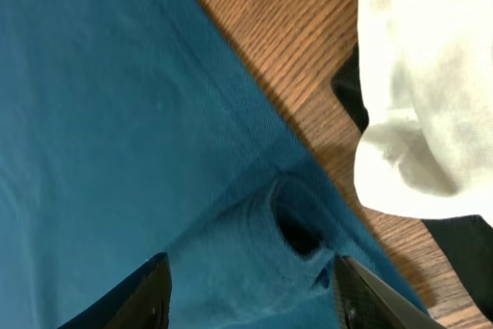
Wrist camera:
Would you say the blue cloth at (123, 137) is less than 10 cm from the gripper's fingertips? no
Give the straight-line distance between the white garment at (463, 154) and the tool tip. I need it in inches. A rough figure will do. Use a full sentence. The white garment at (463, 154) sits 3 in from the gripper's fingertips.
